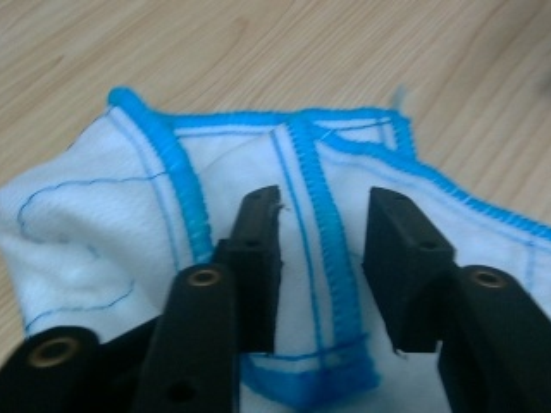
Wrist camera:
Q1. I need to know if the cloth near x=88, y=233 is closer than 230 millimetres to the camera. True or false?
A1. True

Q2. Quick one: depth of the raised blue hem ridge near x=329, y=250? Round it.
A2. Approx. 10 centimetres

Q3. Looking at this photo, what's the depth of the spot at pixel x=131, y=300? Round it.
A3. Approx. 11 centimetres

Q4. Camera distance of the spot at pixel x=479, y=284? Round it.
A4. Approx. 7 centimetres

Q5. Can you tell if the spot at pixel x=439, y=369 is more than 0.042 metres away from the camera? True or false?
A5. True

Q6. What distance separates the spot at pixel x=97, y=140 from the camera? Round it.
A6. Approx. 13 centimetres

